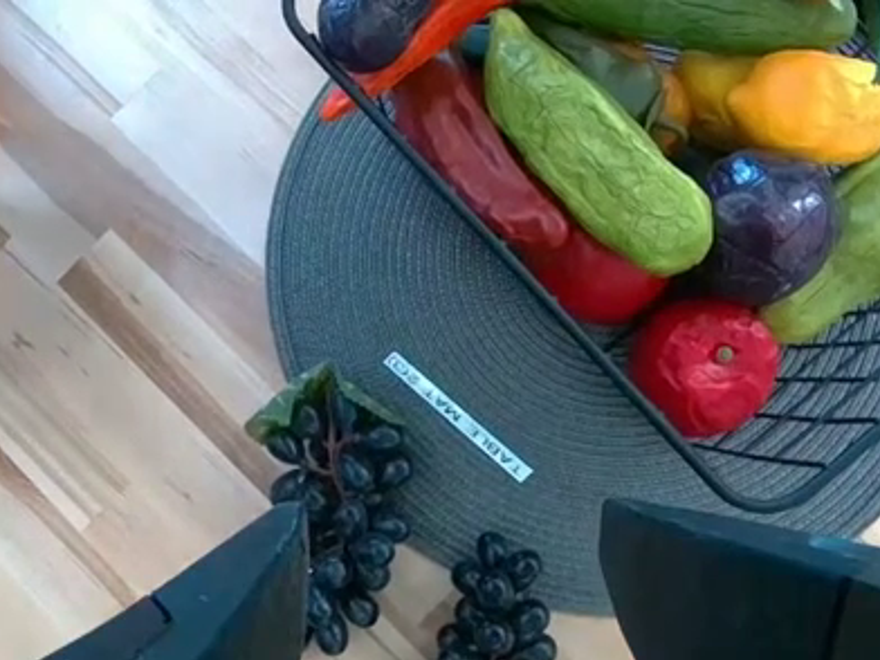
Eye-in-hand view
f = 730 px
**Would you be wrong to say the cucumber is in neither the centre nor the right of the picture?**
yes

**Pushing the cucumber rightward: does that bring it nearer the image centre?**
no

